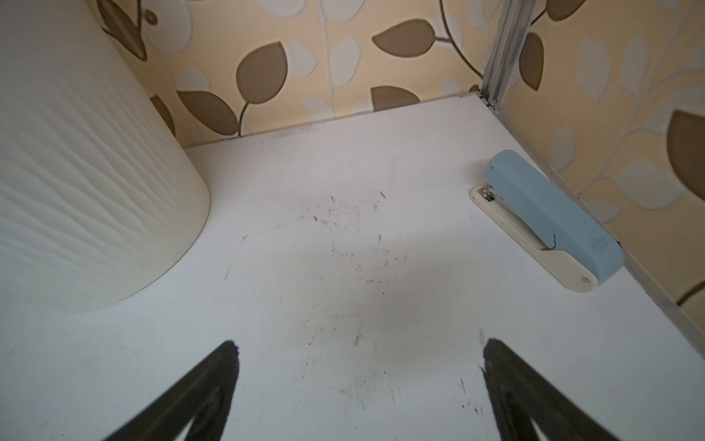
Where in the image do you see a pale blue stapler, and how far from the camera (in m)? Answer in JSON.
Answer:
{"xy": [553, 218], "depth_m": 0.242}

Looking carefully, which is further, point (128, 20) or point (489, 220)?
point (128, 20)

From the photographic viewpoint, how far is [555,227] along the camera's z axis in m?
0.24

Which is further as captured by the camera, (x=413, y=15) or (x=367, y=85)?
(x=367, y=85)

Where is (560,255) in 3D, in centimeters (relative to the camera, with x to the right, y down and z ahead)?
(20.3, 3.7, 24.8)

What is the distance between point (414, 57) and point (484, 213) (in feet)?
0.97

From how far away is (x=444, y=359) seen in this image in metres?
0.23

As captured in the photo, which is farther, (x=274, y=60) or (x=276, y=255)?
(x=274, y=60)

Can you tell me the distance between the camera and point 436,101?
483mm

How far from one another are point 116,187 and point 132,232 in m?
0.05

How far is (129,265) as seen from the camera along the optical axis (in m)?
0.26

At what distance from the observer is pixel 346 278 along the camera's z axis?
0.936 feet

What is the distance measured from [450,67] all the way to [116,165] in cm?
50.9

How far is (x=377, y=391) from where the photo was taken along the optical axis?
219 mm

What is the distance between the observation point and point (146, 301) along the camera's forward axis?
29.0 cm

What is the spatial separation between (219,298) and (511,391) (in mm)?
297

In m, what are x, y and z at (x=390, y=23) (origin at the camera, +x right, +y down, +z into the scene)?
(0.052, -0.290, 0.399)

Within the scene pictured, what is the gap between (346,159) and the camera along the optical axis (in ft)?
1.34
